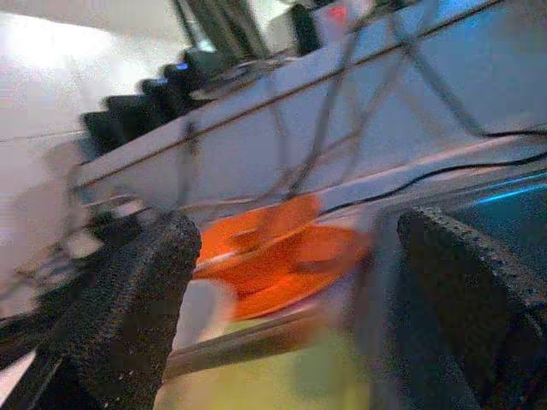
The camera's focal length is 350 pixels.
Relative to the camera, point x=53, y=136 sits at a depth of 75.2 centimeters.
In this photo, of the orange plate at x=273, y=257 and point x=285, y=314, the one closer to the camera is point x=285, y=314.
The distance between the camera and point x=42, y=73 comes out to 76.9 centimeters.
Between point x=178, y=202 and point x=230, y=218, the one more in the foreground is point x=230, y=218.
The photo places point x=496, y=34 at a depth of 39.3 centimeters.
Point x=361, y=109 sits 47.5 centimeters from the camera.
